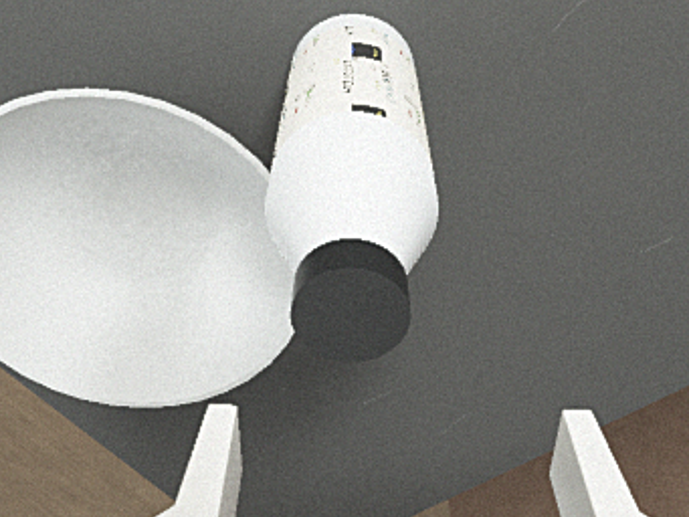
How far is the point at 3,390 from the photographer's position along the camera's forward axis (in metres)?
1.513

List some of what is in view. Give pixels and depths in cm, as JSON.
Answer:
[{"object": "bottle", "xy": [352, 186], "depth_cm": 21.2}, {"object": "bowl", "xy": [108, 247], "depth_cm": 37.7}]

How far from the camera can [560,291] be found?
0.394 meters

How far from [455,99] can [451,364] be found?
15.1 cm

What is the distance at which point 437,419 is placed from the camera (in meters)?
0.445

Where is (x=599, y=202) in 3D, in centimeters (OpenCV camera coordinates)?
(11.8, -2.6, 36.4)

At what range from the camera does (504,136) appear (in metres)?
0.345

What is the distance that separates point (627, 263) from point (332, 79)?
0.649 ft

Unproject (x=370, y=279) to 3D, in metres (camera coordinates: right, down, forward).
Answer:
(0.006, 0.005, 0.190)

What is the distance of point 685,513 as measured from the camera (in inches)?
26.31

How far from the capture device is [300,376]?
428mm

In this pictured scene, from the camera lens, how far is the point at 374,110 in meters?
0.239

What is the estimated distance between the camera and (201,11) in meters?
0.315
